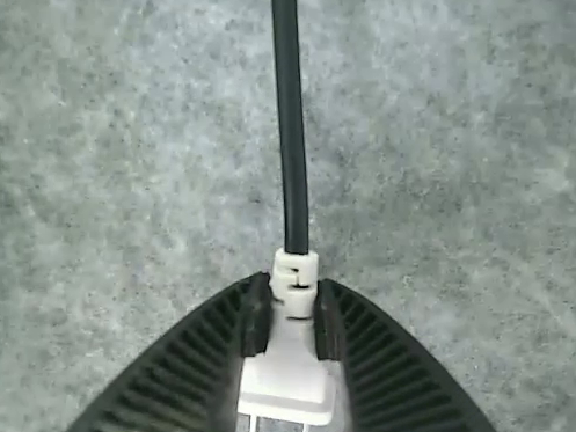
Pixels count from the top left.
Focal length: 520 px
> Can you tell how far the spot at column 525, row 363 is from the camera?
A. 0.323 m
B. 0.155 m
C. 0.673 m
B.
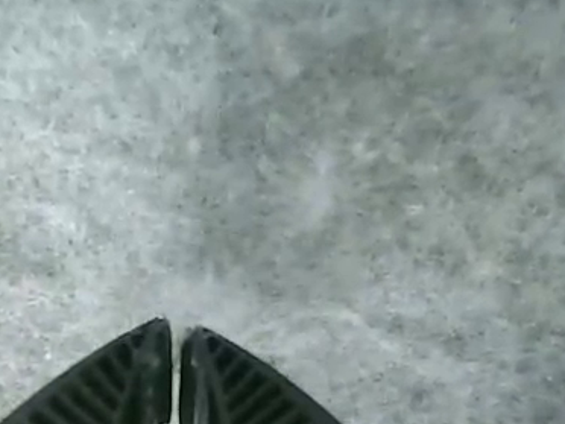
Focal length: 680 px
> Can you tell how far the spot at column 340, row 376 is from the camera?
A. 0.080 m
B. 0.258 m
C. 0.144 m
C.
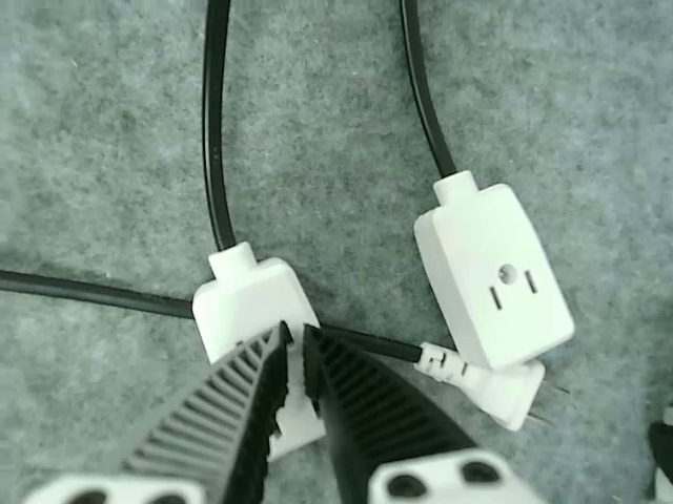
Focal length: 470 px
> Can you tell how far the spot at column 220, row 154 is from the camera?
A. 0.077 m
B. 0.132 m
B.
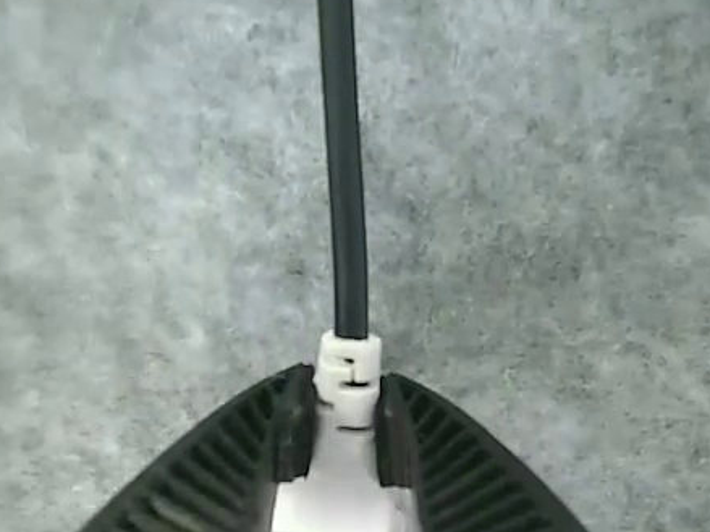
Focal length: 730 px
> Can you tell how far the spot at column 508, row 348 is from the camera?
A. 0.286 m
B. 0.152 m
B.
